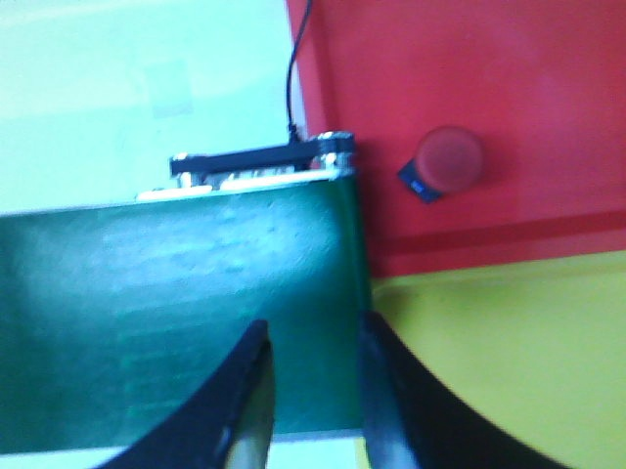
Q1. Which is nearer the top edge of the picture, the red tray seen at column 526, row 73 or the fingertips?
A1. The red tray seen at column 526, row 73.

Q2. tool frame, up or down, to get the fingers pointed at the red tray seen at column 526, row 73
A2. Up.

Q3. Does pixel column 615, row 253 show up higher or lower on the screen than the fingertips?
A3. Higher.

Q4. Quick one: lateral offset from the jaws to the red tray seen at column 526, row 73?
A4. Right 14.4 centimeters.

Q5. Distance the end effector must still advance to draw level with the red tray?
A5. 25.1 centimeters.

